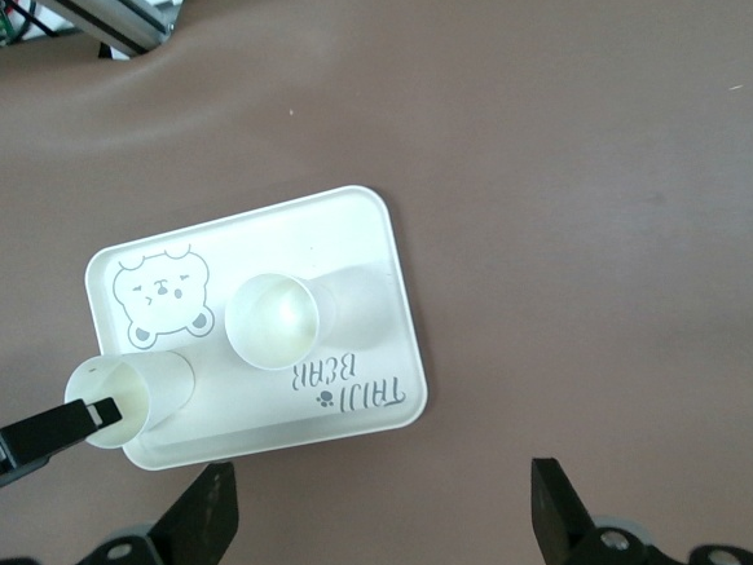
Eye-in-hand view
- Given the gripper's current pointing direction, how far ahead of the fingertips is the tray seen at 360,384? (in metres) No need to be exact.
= 0.29
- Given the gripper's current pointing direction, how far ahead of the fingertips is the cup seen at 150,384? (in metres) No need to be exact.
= 0.25
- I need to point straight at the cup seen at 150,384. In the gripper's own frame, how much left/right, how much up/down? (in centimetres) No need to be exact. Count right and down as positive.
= -21, 5
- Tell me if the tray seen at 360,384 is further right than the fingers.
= No
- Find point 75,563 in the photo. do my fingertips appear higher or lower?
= Higher
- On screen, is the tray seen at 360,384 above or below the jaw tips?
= Above
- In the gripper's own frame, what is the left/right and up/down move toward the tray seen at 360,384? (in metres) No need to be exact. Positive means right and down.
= -0.04, 0.06
